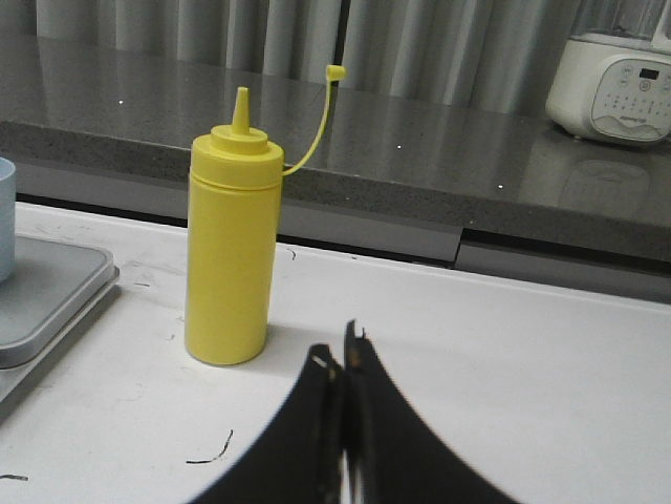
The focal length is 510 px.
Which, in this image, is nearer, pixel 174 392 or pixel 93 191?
pixel 174 392

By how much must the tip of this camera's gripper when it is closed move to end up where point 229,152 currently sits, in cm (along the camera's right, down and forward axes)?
(-6.9, -8.8, 21.5)

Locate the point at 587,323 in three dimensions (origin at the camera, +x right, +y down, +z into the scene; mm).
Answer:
(261, 86, 533)

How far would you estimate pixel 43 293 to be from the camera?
0.380 metres

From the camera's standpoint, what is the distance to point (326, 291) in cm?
51.5

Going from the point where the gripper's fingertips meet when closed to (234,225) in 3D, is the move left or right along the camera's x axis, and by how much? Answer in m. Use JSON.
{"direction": "left", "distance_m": 0.068}

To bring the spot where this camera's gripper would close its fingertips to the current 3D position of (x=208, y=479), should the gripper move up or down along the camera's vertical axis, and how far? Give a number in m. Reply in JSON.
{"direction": "down", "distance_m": 0.107}

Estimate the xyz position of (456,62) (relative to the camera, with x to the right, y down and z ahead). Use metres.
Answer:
(0.263, -0.375, 1.098)

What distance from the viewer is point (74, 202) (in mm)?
605

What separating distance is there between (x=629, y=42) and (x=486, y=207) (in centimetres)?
53.9

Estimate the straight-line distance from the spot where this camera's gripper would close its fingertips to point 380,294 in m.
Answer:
0.412

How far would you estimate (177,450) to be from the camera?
317 millimetres

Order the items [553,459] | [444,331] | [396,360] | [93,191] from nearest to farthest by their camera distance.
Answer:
[553,459], [396,360], [444,331], [93,191]

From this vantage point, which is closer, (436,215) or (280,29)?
(436,215)

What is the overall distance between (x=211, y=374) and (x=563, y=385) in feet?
0.941

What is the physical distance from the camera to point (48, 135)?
0.559 metres

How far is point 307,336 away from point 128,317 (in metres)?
0.150

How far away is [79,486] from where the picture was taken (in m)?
0.286

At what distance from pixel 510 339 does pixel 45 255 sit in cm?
41.3

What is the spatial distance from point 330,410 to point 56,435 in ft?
0.977

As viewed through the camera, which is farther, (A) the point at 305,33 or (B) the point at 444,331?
(A) the point at 305,33

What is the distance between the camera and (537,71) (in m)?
1.115

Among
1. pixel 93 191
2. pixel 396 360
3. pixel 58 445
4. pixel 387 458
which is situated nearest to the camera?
pixel 387 458

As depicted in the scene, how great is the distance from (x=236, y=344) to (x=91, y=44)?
102.7 cm

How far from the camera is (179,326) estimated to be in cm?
43.0

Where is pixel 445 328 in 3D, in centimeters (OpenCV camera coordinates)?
(10.6, 8.3, 48.6)

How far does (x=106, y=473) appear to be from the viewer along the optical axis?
29.6 centimetres
